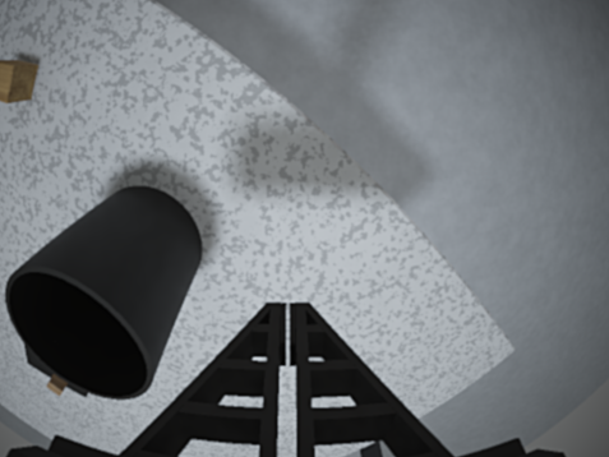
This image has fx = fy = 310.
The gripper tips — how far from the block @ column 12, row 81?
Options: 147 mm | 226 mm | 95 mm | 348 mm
226 mm
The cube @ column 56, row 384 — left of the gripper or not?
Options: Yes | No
Yes
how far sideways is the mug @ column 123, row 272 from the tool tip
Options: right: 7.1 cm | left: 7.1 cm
left: 7.1 cm
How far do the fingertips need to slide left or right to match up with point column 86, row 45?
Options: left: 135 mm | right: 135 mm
left: 135 mm
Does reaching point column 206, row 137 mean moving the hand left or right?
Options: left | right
left
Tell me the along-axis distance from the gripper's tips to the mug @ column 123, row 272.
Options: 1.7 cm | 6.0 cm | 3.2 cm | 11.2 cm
1.7 cm
